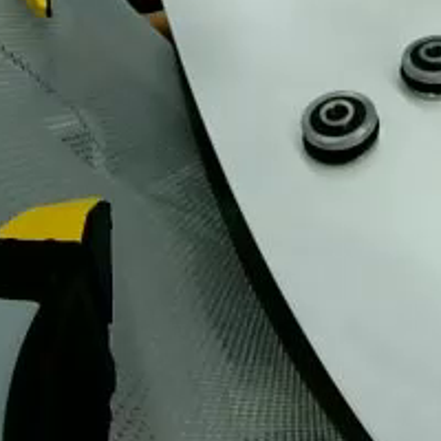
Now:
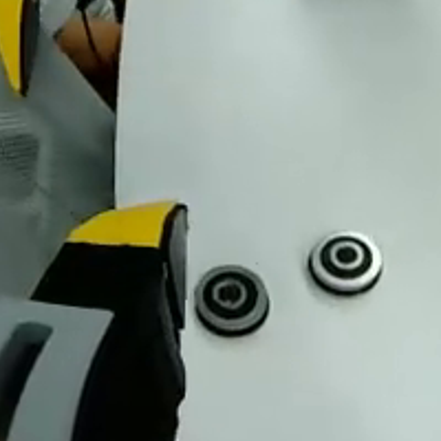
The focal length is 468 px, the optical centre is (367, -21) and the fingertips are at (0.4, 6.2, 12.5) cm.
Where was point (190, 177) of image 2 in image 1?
[253, 68]
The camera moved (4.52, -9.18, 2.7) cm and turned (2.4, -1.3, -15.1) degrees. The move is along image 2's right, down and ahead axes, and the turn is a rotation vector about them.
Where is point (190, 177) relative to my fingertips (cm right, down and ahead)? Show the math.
Match in image 1: (253, 68)
Lens distortion: too large to triangulate
Depth by eye ≈ 30.1 cm
Right of the camera ≈ -12.8 cm
Down from the camera ≈ 14.4 cm
Offset = (right, down, depth) − fingertips = (-12.8, 14.4, 30.1) − (0.4, 6.2, 12.5) = (-13.2, 8.2, 17.6) cm
If I closed now, would that point be between the fingertips? no
